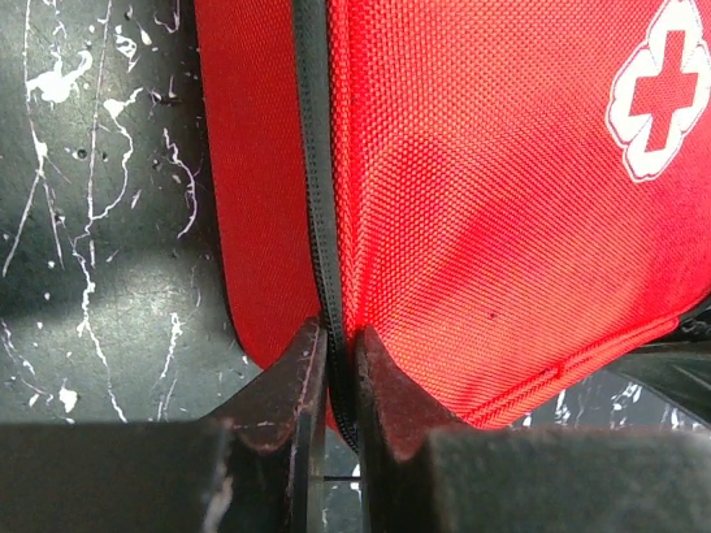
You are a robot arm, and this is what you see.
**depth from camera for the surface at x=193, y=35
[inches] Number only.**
7.1

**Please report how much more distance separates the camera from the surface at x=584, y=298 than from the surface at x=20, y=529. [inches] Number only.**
6.8

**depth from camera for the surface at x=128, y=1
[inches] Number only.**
6.5

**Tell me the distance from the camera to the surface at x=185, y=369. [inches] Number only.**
8.2

